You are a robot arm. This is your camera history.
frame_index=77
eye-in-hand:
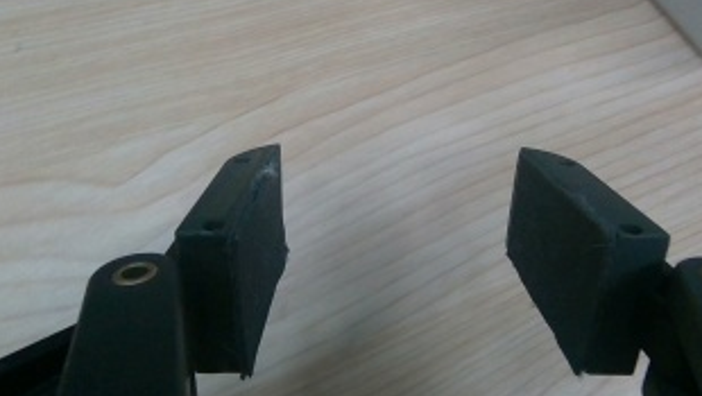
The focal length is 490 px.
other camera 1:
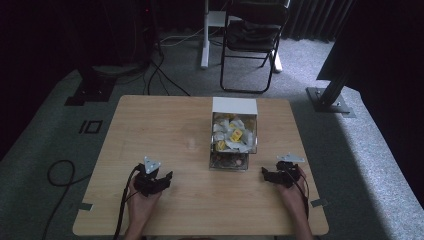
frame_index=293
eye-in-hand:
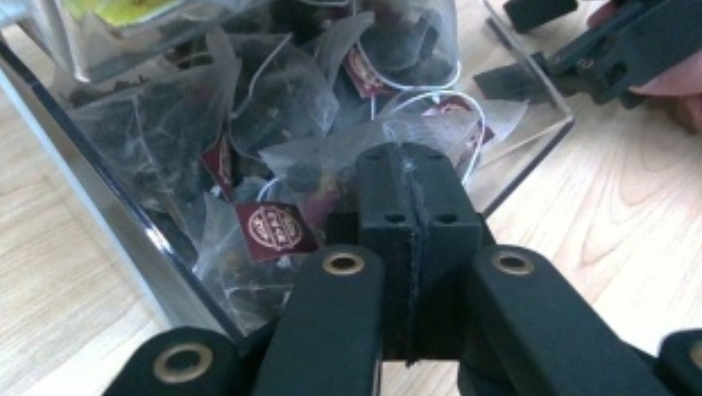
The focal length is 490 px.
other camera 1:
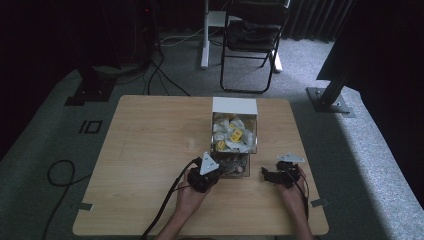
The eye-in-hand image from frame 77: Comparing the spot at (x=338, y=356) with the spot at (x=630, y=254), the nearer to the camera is the spot at (x=630, y=254).
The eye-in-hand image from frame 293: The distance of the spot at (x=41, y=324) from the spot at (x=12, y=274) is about 2.9 centimeters.
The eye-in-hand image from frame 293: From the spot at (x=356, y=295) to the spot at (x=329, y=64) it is 9.9 centimeters.
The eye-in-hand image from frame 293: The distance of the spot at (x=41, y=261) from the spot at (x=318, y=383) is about 20.2 centimeters.
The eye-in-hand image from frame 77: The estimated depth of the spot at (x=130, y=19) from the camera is 18.6 centimeters.
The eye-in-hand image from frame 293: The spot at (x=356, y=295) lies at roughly 6.7 centimeters from the camera.
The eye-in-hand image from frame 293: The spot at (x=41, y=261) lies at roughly 20.9 centimeters from the camera.
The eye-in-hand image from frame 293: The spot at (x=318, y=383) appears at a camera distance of 5.2 centimeters.
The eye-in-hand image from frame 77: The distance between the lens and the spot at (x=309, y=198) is 15.5 centimeters.
